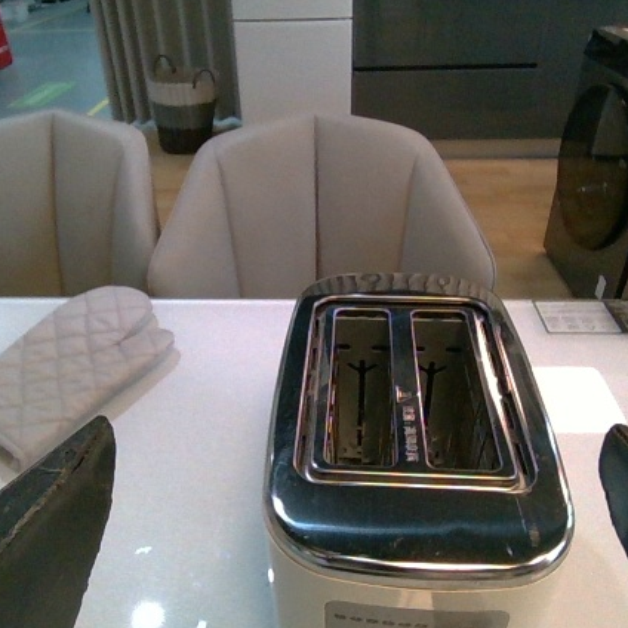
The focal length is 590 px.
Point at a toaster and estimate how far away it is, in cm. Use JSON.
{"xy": [418, 513], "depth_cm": 26.9}
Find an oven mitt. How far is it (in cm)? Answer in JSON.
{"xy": [102, 339], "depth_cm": 66.6}
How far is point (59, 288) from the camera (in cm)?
103.7
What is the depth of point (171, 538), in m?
0.487
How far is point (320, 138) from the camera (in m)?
0.905
